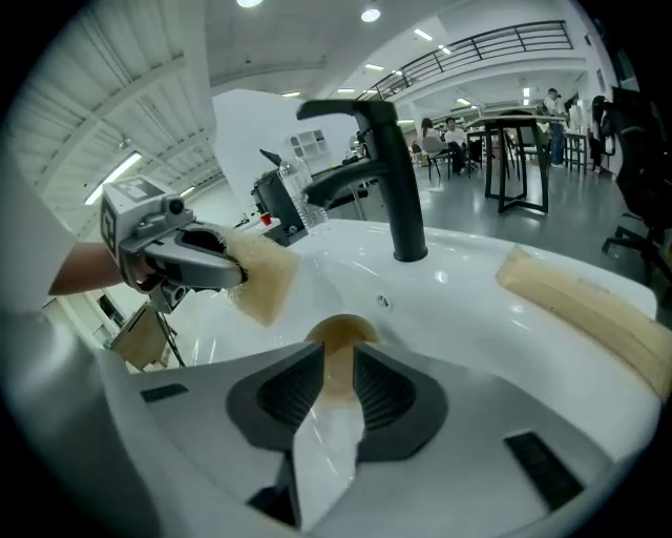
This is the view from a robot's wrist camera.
Depth reading at pixel <334, 141> (metres)? No need to be exact. Number only.

3.8

Work out how far pixel <328, 150> is from the camera's viewpoint. Measure in metres. No need to be exact. Number only.

3.7

the sponge seen at <260, 276> or pixel <336, 123> nearer to camera

sponge seen at <260, 276>

does pixel <428, 272> sit closer to the lens than pixel <440, 296> does

no

Guess how far pixel <243, 138> is from the lens. Measure in metres. No need to be exact. Number only.

2.3

What's the spatial distance between the sponge seen at <260, 276> and pixel <428, 272> (metres)? No need to be exact. Number only.

0.2

Give an estimate of the distance between pixel <334, 141> and pixel <243, 138>. Measure in metres. No need to be exact. Number only.

2.5

I need to know: is pixel <406, 189> over 0.068 m from the camera?

yes

